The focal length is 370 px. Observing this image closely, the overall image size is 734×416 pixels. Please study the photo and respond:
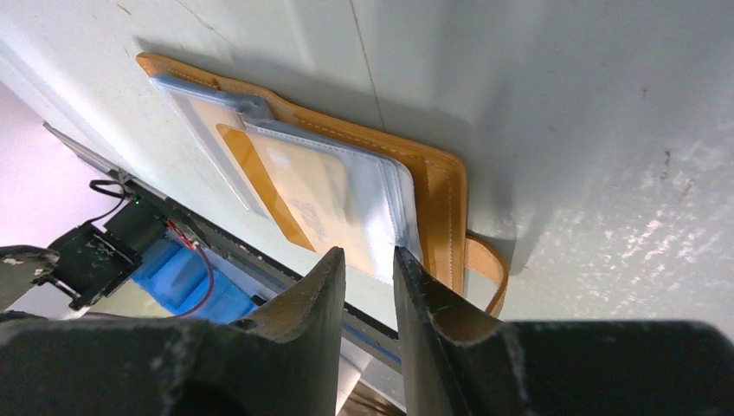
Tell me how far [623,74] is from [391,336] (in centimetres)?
28.5

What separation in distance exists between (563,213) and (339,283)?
0.067 meters

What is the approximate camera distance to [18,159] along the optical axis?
61.8 cm

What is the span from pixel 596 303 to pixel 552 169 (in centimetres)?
5.7

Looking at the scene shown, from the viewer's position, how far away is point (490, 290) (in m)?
0.148

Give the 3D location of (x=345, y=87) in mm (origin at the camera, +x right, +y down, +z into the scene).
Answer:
(-7, -35, 105)

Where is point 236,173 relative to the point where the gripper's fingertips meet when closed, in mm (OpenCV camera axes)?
(-65, -35, 34)

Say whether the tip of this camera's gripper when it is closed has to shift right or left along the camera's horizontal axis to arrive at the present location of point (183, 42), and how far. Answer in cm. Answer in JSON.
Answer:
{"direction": "left", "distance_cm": 7.0}

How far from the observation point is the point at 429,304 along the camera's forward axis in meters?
0.087

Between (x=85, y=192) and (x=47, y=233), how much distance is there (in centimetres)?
9.7

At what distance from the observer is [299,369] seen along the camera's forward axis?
0.055 meters

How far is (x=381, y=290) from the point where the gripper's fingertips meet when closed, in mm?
90

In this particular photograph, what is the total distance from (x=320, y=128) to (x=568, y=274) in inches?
3.49

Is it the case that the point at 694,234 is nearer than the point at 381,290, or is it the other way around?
the point at 694,234

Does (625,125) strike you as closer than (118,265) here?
Yes

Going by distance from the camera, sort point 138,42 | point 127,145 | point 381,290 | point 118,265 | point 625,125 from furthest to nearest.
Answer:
point 118,265 > point 127,145 > point 381,290 > point 138,42 > point 625,125

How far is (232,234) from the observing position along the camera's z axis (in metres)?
0.405

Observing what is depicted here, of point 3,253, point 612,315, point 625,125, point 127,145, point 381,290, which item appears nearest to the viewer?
point 625,125

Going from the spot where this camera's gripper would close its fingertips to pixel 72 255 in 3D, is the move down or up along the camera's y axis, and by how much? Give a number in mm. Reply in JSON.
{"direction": "down", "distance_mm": 36}

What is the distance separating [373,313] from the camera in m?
0.290

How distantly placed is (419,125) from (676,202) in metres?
0.059

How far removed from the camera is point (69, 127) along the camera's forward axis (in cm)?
49.1

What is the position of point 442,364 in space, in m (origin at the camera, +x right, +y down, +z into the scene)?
(0.010, 0.020, 0.049)

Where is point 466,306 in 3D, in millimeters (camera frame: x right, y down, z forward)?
(23, 23, 87)

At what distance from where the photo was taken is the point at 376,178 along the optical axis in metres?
0.115

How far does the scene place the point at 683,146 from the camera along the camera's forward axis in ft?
0.214
